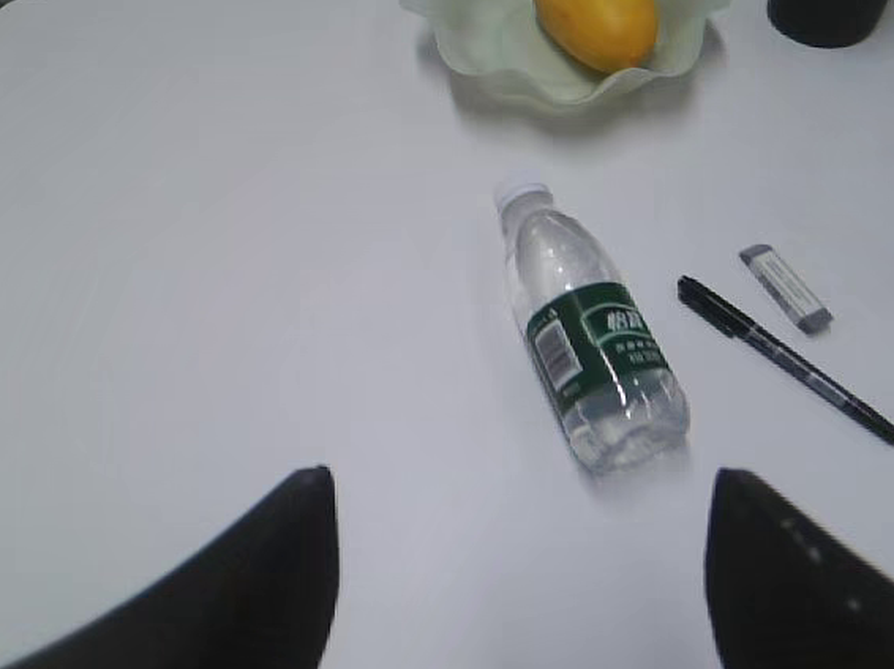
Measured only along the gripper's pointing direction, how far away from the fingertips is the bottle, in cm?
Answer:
22.2 cm
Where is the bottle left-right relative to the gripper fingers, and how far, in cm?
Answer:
3.8 cm right
